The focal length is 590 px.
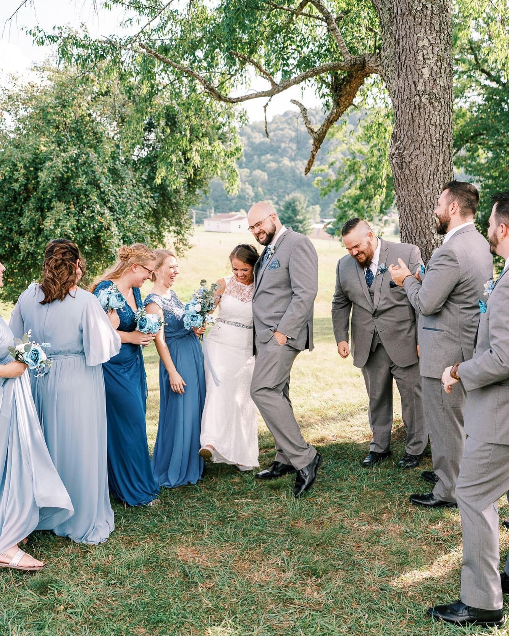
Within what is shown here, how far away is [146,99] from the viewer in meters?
8.88

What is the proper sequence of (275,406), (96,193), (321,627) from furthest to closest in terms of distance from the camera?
(96,193)
(275,406)
(321,627)

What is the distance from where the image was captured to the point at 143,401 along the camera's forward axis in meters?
5.11

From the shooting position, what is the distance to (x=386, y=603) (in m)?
3.43

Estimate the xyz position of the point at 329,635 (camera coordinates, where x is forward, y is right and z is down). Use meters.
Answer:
(3.19, 0.41, 1.72)

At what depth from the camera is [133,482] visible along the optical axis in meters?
4.90

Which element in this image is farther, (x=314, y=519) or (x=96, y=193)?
(x=96, y=193)

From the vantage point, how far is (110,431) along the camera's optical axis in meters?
4.87

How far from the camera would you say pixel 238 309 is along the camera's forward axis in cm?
554

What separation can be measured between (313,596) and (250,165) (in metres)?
74.6

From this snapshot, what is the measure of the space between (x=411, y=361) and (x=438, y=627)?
2554 millimetres

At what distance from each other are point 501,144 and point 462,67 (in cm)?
250

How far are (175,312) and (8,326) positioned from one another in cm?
175

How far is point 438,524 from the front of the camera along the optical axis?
439cm

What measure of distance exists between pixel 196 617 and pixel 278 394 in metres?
2.06

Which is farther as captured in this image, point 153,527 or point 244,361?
point 244,361

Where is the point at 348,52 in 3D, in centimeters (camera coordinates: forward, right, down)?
(663, 106, -299)

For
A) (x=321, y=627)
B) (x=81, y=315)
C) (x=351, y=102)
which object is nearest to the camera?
(x=321, y=627)

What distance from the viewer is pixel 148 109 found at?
32.5ft

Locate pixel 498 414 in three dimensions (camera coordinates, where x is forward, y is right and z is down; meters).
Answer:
(3.07, 1.28, 0.50)

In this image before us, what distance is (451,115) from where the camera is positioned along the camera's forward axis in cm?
566

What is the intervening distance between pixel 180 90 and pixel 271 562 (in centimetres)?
722

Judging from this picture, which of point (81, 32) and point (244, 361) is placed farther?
point (81, 32)
